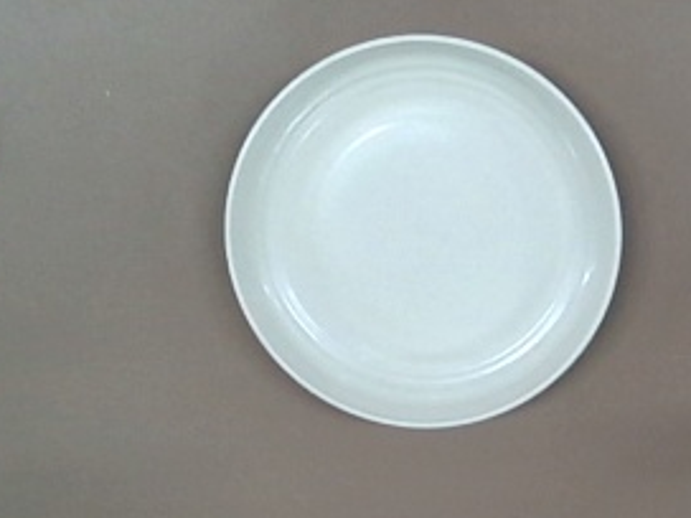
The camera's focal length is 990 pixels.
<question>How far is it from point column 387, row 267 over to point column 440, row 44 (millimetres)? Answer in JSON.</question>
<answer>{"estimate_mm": 118}</answer>
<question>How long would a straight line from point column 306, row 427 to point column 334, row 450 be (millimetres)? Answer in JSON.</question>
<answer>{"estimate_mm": 20}</answer>
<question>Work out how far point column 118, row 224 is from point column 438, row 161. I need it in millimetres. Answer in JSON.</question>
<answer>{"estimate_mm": 172}</answer>
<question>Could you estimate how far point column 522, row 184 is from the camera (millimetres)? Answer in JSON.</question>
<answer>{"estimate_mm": 500}</answer>
